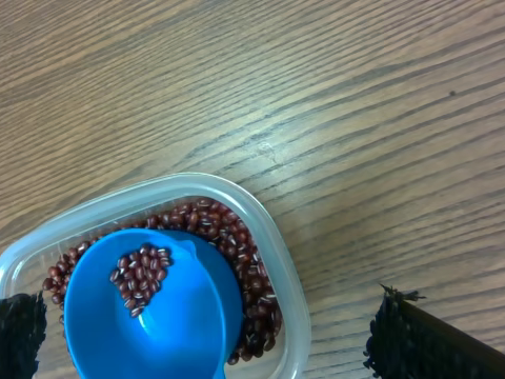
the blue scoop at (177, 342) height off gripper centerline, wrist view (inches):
4 down
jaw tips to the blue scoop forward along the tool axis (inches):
3
